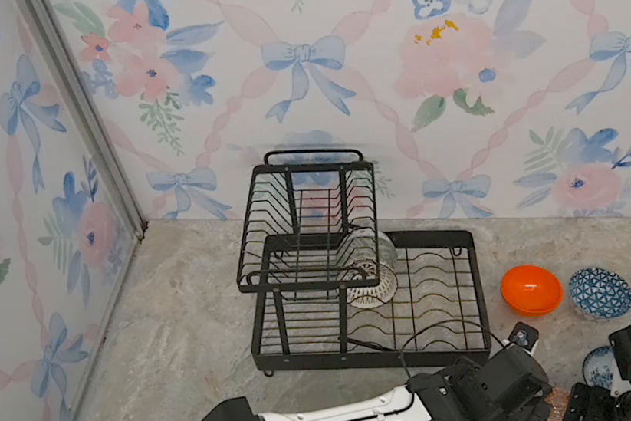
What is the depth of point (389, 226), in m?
1.222
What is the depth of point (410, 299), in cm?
107.4
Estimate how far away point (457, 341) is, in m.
1.035
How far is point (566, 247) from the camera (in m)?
1.191
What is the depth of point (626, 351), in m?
0.715
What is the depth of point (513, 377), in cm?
60.6
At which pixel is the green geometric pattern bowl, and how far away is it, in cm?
(383, 248), 109.6 cm
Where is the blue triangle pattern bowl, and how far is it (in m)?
(595, 293), 1.093 m
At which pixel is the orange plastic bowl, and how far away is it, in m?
(527, 291), 1.080 m
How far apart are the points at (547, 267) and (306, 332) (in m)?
0.500
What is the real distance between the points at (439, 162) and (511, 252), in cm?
23.6
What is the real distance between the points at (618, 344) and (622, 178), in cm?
56.9
